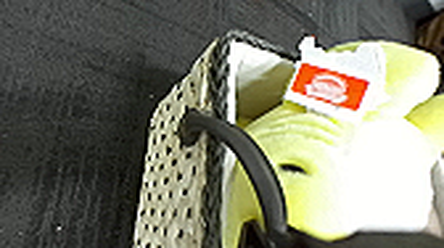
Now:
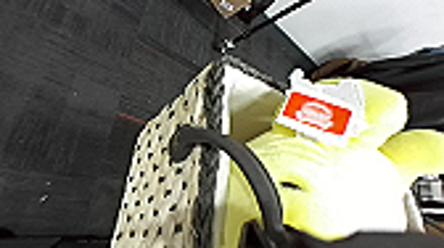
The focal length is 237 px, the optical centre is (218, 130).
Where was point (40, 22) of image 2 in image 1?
[28, 34]
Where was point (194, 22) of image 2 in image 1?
out of view
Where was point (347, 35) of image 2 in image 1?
out of view
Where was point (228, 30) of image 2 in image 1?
out of view
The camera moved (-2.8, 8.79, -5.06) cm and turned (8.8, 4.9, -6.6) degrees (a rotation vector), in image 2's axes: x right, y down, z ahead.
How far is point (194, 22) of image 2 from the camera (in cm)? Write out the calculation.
In image 1: out of view, so can't triangulate
Depth ≈ 113.7 cm
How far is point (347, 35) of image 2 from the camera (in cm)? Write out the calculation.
In image 1: out of view, so can't triangulate
Depth ≈ 156.2 cm
